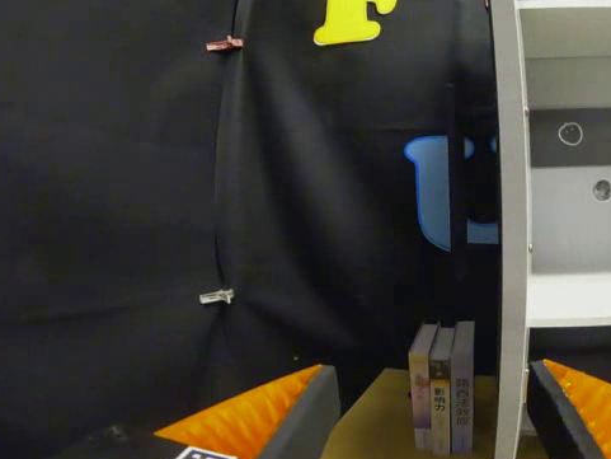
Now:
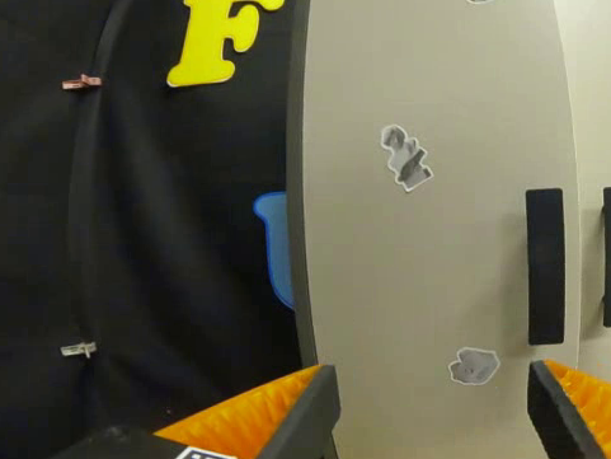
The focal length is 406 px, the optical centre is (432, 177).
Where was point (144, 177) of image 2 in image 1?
[294, 129]
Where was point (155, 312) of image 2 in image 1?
[299, 255]
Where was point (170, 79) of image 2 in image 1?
[317, 38]
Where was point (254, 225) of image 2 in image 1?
[404, 167]
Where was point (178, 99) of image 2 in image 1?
[324, 57]
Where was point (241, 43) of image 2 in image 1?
[384, 6]
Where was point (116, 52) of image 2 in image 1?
[254, 16]
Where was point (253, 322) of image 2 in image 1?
[409, 264]
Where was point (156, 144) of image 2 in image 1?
[306, 99]
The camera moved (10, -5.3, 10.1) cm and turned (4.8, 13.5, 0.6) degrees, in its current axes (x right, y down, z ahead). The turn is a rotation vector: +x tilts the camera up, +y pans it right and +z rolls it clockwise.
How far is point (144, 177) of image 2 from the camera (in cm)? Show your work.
Match in image 1: (294, 129)
Lens distortion: too large to triangulate
Estimated depth ≈ 76.8 cm
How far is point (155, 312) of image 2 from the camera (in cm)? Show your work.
Match in image 1: (299, 255)
Lens distortion: too large to triangulate
Estimated depth ≈ 74.7 cm
